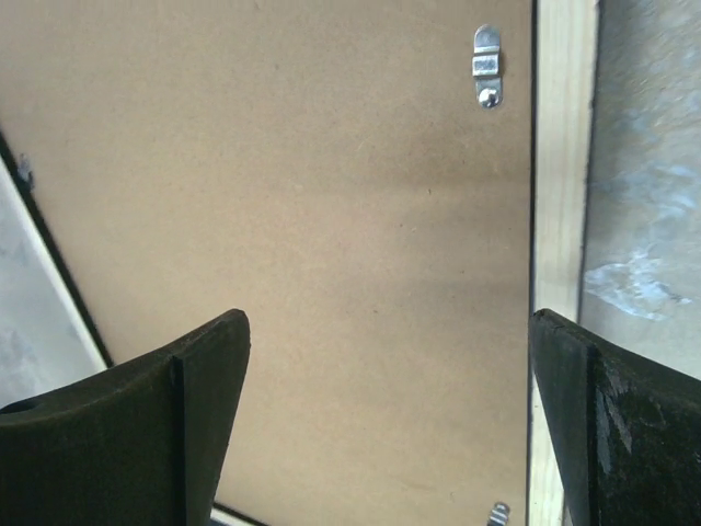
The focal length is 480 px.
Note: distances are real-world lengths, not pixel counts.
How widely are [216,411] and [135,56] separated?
0.588 ft

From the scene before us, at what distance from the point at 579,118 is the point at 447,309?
0.310 feet

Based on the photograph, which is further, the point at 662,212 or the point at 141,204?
the point at 141,204

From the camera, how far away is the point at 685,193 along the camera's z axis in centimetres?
14.0

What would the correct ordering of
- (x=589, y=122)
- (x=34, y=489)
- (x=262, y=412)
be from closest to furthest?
(x=34, y=489) → (x=589, y=122) → (x=262, y=412)

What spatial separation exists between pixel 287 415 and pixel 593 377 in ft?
0.77

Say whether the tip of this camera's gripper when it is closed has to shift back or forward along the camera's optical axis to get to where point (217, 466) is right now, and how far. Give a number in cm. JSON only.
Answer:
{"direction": "back", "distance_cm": 2.4}

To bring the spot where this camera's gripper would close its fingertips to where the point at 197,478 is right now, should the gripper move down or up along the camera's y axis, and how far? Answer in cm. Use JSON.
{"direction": "down", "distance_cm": 3.2}

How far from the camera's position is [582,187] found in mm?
151

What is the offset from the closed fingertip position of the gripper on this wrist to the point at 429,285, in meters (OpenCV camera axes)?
(0.022, -0.008, 0.054)

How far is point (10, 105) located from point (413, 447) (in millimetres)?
300

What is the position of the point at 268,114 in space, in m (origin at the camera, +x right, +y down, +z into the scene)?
(-0.034, -0.062, 0.204)

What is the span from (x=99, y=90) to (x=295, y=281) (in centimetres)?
13.7

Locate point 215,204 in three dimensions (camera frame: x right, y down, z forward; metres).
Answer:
(-0.067, -0.029, 0.246)

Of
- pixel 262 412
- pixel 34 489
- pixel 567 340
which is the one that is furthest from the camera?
pixel 262 412

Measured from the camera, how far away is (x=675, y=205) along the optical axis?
143 mm

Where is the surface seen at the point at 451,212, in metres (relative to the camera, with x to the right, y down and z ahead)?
(0.040, -0.020, 0.182)

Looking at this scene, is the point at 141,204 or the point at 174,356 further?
the point at 141,204

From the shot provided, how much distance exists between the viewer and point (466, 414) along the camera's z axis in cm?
22.7

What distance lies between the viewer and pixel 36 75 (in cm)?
26.8

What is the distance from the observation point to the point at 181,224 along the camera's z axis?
0.874 ft

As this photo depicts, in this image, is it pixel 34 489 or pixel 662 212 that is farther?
pixel 662 212

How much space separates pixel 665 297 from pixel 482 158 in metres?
0.08

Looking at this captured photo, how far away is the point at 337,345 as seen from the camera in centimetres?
25.0

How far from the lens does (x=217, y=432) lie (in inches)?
4.90

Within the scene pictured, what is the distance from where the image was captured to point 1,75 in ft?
0.93

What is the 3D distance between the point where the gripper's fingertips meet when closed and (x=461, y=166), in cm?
6.5
